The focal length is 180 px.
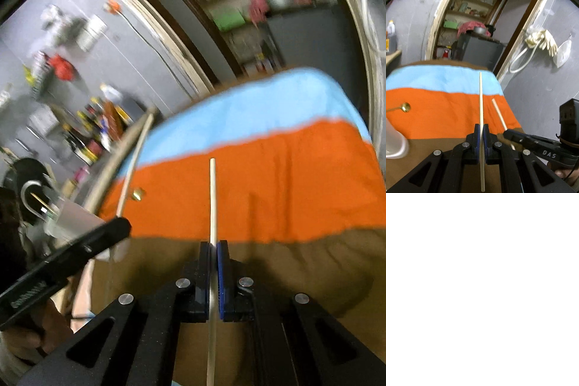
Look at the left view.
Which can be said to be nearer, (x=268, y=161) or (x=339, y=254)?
(x=339, y=254)

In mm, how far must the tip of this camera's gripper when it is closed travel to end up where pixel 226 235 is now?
56

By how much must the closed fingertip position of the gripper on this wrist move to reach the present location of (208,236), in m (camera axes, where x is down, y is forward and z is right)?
(0.005, 0.064, 0.004)

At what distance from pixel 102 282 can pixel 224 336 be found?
24.2cm

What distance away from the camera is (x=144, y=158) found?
385mm

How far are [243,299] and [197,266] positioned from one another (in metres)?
0.031

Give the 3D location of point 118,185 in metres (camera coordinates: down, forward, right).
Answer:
(-0.020, 0.416, -0.179)

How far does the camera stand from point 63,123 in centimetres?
82.6

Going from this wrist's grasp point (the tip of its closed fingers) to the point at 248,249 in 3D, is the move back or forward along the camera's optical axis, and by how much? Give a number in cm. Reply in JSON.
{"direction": "forward", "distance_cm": 2.9}

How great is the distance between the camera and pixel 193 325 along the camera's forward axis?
13.7cm

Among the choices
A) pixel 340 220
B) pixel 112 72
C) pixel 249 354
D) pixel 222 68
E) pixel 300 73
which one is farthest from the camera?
pixel 222 68

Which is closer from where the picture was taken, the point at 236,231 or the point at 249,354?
the point at 249,354

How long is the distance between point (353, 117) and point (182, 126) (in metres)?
0.316

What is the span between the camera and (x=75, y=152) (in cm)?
81.9

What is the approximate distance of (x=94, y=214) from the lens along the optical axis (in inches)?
19.20

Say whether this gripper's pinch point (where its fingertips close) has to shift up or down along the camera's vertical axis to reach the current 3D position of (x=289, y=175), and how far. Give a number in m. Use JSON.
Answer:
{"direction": "up", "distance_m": 0.061}

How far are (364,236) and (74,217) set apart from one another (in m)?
0.339

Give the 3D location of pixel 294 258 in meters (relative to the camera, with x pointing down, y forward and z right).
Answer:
(0.054, 0.126, 0.082)

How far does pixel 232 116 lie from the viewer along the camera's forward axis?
0.285 metres

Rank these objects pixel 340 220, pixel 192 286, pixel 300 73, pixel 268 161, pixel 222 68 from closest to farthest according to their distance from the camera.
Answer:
pixel 192 286
pixel 340 220
pixel 268 161
pixel 300 73
pixel 222 68

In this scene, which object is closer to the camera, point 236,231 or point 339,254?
point 339,254

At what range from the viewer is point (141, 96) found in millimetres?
720

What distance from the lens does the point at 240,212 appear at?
0.186 m

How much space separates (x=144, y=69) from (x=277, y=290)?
0.808 meters

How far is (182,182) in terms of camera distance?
0.274 metres

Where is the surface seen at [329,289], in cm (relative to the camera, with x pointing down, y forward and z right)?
(7.1, 9.2, 9.9)

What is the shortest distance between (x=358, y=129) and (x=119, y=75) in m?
0.848
